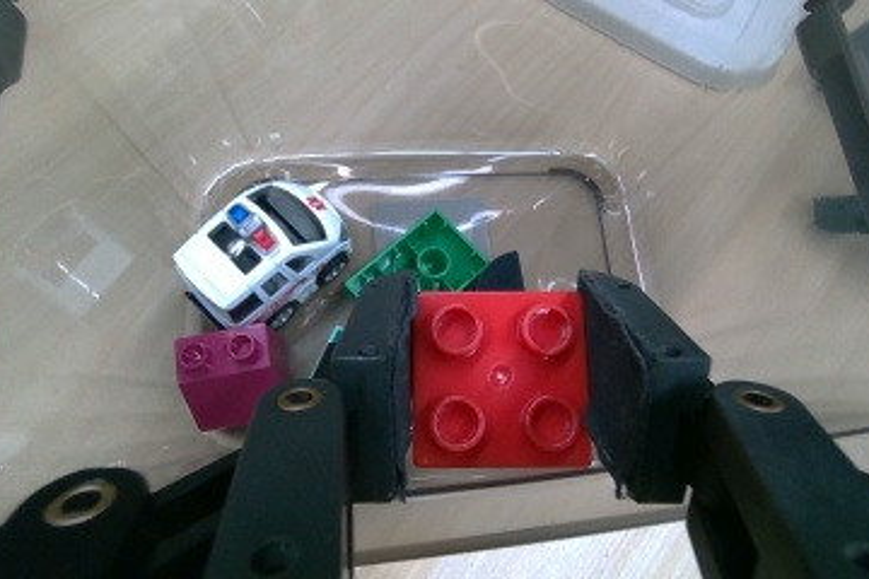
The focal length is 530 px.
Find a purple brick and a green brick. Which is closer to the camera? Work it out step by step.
Purple brick: at (230, 375), depth ≈ 17.8 cm
Green brick: at (428, 252), depth ≈ 20.6 cm
Comparison: 17.8 < 20.6
Closer to the camera: purple brick
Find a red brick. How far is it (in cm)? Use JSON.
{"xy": [500, 377], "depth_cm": 9.4}
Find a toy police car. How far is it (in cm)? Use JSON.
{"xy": [259, 259], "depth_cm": 18.3}
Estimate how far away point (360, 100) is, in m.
0.253
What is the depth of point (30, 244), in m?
0.215
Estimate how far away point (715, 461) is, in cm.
6.8
